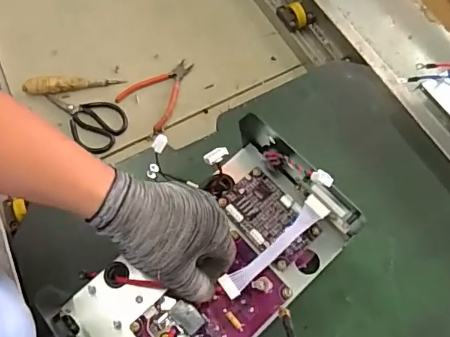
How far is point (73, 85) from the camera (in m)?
0.84
